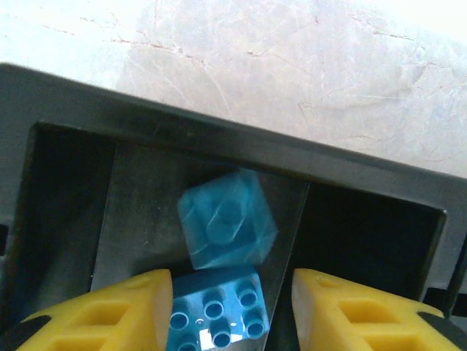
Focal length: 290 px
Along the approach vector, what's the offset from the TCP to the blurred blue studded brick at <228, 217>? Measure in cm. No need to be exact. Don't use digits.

Four centimetres

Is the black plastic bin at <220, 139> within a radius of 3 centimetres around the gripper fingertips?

No

